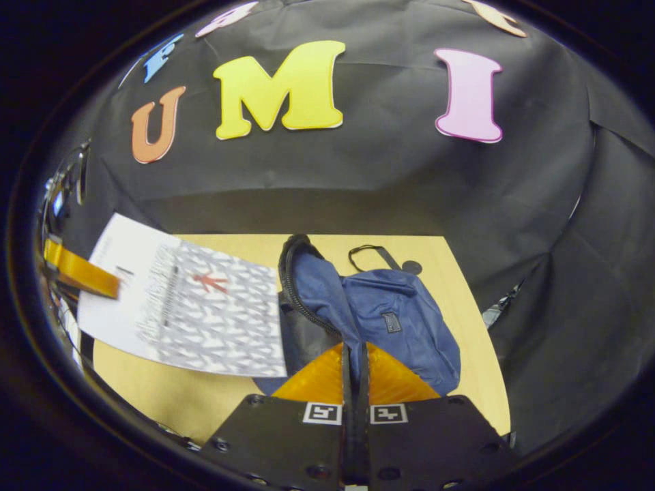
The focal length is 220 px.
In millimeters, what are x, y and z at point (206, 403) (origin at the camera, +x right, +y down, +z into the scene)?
(-255, 331, 276)

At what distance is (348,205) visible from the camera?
0.623 metres

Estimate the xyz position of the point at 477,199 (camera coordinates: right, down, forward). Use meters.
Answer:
(0.421, -0.163, 0.527)

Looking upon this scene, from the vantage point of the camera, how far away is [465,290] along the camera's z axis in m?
0.497

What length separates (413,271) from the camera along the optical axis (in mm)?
568

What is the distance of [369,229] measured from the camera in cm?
68.4

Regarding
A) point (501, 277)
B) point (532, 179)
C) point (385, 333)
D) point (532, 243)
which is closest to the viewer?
point (385, 333)

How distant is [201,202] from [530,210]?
1.084 m

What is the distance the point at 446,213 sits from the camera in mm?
590

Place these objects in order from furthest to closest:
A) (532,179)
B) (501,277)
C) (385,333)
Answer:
(501,277) → (532,179) → (385,333)

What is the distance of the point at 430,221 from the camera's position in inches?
24.64

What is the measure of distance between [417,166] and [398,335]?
451 mm

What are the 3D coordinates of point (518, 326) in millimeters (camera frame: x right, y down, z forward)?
(931, 434, 732)

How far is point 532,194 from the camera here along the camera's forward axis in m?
0.449

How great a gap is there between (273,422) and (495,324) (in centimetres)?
143.1

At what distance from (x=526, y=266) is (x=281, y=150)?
983 millimetres

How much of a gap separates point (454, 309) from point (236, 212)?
0.716 meters

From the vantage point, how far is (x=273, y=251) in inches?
26.55

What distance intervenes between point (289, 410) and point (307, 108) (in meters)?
0.601

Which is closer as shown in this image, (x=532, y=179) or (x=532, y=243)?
(x=532, y=179)

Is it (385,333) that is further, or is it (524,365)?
(524,365)

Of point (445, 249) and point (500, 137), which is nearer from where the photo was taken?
point (500, 137)

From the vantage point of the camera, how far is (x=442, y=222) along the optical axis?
61.8 centimetres
